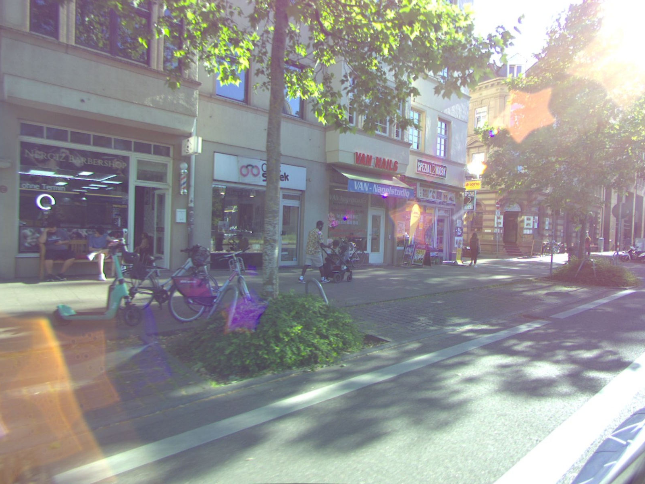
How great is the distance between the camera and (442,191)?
64.0 feet

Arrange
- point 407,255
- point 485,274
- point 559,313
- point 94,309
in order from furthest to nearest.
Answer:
point 407,255 → point 485,274 → point 559,313 → point 94,309

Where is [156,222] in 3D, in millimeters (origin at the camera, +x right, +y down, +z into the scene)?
(-4861, -562, 11443)

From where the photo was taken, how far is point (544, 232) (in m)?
33.8

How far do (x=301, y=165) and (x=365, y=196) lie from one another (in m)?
6.23

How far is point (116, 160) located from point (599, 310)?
11.8m

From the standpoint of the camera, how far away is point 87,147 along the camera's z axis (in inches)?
367

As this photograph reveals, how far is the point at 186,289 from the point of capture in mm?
5999

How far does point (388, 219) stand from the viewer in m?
17.0

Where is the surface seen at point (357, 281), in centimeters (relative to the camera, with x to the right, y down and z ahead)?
(97, 106, 1132)

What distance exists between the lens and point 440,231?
21.1 m

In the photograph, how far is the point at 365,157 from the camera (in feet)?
48.4

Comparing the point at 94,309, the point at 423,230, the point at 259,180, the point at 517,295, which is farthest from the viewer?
the point at 423,230

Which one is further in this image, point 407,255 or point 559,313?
point 407,255

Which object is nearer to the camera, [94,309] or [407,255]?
[94,309]

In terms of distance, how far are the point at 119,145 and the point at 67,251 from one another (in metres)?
2.88

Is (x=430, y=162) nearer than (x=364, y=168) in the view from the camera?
No

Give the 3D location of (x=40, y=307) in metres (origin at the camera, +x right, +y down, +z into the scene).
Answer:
(-4.61, 1.03, 6.30)

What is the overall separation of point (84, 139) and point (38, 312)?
16.5 feet

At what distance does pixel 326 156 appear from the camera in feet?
47.0

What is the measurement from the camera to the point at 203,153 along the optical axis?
36.7 ft

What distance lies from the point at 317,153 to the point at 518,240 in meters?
24.8

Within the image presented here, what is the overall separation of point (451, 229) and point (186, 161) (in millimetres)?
14284
